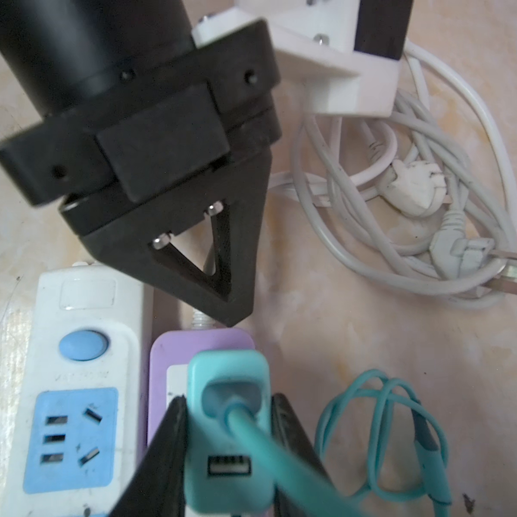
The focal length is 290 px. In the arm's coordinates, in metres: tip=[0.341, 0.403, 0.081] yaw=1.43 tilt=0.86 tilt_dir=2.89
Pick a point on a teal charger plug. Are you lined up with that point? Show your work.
Teal charger plug: at (222, 492)
Going straight down, the gripper lands at: (210, 394)
Error right in the picture ~ -0.004 m
Error up in the picture ~ -0.016 m
Picture right, in the arm's axes = (cos(yaw), sin(yaw)) = (cos(1.43), sin(1.43)) = (0.140, 0.990)
Picture up, in the arm's axes = (-sin(yaw), cos(yaw)) = (-0.990, 0.140)
Move = error right * picture right + error up * picture up = -0.004 * (0.140, 0.990) + (-0.016) * (-0.990, 0.140) = (0.015, -0.006) m
Goal = tip + move = (0.341, 0.403) + (0.015, -0.006) = (0.356, 0.397) m
Length of the move = sqrt(0.015**2 + (-0.006)**2) = 0.016 m
Lined up (within 0.02 m)? 0.016 < 0.02, so yes
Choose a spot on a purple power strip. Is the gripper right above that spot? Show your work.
Purple power strip: at (167, 357)
Going straight down, the gripper lands at: (210, 394)
Error right in the picture ~ -0.022 m
Error up in the picture ~ 0.016 m
Picture right, in the arm's axes = (cos(yaw), sin(yaw)) = (cos(1.43), sin(1.43)) = (0.140, 0.990)
Picture up, in the arm's axes = (-sin(yaw), cos(yaw)) = (-0.990, 0.140)
Move = error right * picture right + error up * picture up = -0.022 * (0.140, 0.990) + 0.016 * (-0.990, 0.140) = (-0.019, -0.020) m
Goal = tip + move = (0.341, 0.403) + (-0.019, -0.020) = (0.322, 0.383) m
Length of the move = sqrt((-0.019)**2 + (-0.020)**2) = 0.028 m
Lined up (within 0.02 m)? 0.028 >= 0.02, so no
